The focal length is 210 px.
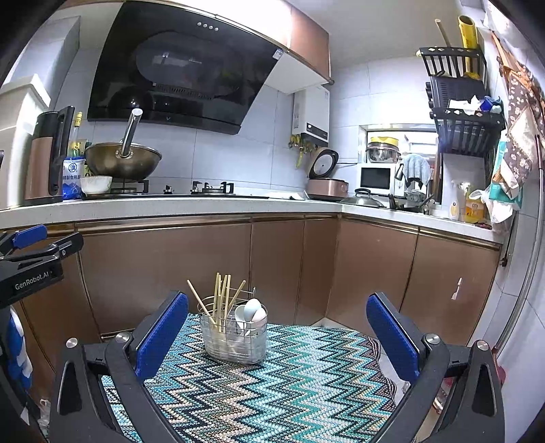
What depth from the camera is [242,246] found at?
71.3 cm

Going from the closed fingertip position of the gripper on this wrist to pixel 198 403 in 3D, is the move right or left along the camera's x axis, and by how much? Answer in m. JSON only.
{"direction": "left", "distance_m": 0.146}

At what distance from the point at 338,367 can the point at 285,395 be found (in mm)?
146

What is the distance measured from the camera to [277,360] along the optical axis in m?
0.419

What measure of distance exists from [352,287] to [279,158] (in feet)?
3.333

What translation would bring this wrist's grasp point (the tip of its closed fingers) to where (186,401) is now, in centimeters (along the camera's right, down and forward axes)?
(-17.0, 27.6, 13.7)

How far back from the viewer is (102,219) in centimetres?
38.5

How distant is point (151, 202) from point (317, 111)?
149.2cm

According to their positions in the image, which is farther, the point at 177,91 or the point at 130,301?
the point at 177,91

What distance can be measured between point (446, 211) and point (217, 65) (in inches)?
63.08

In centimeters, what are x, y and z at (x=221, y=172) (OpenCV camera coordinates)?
(-33.6, -35.6, 120.1)

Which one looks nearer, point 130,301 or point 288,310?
point 130,301

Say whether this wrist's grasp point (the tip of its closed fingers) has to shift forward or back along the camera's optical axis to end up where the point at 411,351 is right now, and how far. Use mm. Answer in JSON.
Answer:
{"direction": "back", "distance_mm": 66}

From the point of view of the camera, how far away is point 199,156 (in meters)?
1.081

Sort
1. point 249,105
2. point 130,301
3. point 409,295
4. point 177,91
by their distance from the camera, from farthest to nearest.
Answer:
point 249,105, point 409,295, point 177,91, point 130,301

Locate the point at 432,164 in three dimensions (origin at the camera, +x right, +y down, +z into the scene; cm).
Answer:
(112.1, -49.2, 115.9)

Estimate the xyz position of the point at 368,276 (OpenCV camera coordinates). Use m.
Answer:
(0.481, 0.237, 1.028)

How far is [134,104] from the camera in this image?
67.9 cm

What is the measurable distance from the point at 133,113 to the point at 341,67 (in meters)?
2.017

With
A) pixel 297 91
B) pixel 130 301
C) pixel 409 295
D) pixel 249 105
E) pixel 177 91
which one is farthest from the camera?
pixel 297 91

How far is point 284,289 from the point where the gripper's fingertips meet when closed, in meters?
0.817

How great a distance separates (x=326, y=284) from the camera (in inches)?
45.89

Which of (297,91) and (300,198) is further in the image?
(297,91)

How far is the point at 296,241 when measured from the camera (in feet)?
2.964

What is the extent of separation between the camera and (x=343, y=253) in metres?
1.131

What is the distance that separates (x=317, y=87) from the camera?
55.87 inches

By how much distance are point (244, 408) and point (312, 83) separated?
1668 millimetres
